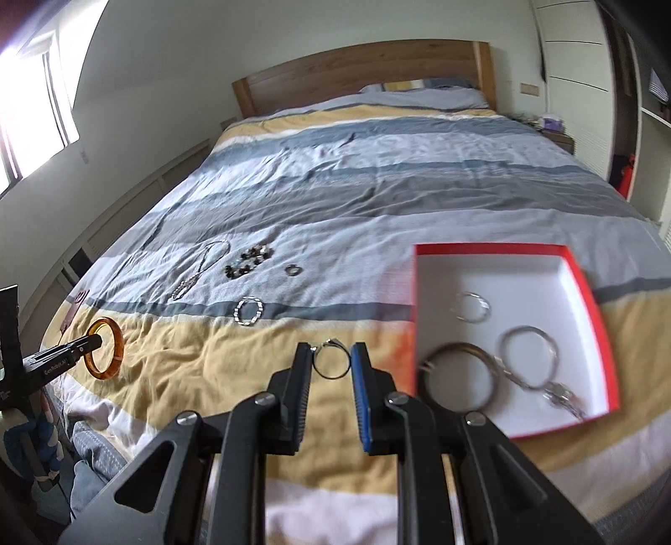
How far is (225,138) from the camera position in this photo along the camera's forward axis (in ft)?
4.361

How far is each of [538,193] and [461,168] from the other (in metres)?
0.194

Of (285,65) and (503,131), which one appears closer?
(503,131)

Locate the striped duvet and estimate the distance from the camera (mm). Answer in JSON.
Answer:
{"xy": [378, 201], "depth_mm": 445}

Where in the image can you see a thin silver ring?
(333, 364)

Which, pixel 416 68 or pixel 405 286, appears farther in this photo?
pixel 416 68

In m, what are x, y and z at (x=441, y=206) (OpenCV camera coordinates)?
(0.184, -0.128, 0.391)

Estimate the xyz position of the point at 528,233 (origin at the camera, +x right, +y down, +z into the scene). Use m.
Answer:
(0.287, -0.071, 0.292)

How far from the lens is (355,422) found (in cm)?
19.3

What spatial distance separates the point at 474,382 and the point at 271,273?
0.952ft

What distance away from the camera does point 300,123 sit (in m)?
1.229

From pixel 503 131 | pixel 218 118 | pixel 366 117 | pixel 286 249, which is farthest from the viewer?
pixel 218 118

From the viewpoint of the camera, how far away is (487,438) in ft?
0.168

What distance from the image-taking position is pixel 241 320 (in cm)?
30.9

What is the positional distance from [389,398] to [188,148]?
228.0 cm

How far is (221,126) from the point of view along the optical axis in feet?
5.756

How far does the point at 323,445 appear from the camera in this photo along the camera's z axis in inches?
7.25

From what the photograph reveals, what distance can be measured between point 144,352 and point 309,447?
28.2 cm

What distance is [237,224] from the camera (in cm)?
50.7
